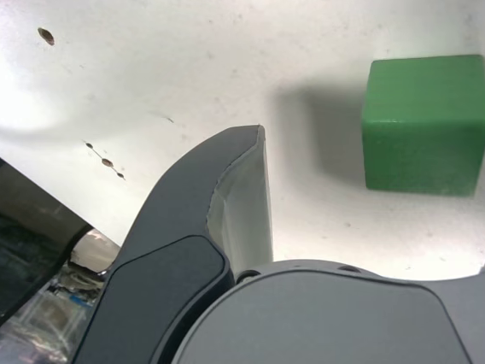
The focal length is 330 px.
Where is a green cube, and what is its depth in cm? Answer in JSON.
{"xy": [426, 124], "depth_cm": 10.6}
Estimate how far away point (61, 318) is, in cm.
470.6
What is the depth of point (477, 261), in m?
0.218
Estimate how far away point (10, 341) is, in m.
4.301
